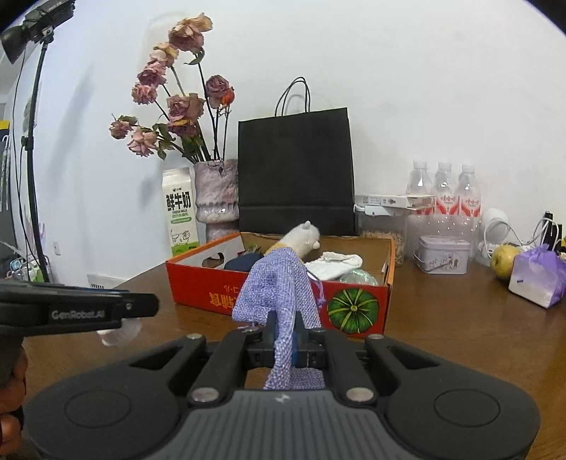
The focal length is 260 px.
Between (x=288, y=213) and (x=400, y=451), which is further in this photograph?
(x=288, y=213)

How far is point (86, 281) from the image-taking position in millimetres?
1082

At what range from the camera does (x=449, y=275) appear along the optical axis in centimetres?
44.4

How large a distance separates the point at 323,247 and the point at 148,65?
0.544 meters

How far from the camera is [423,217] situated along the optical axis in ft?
1.703

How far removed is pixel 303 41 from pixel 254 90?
0.196 meters

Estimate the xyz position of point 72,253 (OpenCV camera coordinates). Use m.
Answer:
(-1.135, -0.010, 1.075)

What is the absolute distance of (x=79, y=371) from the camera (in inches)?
8.71

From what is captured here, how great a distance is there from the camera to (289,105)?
23.06 inches

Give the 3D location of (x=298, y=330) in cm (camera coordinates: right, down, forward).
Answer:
(0.6, 3.3, 11.3)

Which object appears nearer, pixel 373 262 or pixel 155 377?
pixel 155 377

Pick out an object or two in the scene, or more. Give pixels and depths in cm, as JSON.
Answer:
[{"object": "purple pouch", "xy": [277, 293], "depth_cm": 15.1}]

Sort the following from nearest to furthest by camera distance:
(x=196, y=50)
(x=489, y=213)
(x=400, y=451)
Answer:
(x=400, y=451), (x=196, y=50), (x=489, y=213)

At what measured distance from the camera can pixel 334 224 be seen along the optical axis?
519 mm

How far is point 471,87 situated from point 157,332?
0.828 meters

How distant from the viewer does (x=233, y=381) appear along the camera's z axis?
0.212 ft

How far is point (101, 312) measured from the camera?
11.1 centimetres

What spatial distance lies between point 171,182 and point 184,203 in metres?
0.060
